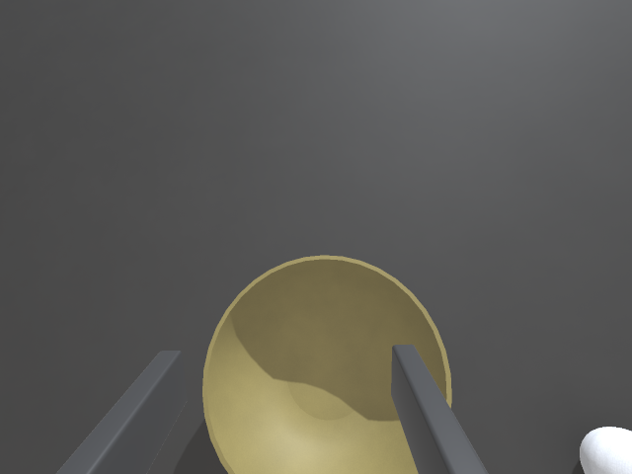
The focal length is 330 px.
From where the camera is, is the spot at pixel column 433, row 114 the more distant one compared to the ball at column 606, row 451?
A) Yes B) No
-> A)
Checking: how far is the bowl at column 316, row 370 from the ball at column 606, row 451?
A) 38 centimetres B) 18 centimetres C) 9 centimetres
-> B)
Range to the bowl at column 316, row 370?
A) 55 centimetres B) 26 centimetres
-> B)
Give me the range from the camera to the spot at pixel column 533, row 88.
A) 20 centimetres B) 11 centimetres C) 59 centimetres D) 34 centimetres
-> D)
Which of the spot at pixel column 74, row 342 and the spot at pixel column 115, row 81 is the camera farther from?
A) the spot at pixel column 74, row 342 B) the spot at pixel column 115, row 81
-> B)
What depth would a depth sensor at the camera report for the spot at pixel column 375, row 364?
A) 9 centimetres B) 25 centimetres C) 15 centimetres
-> B)
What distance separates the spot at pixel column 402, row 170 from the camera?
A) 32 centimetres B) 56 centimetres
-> A)
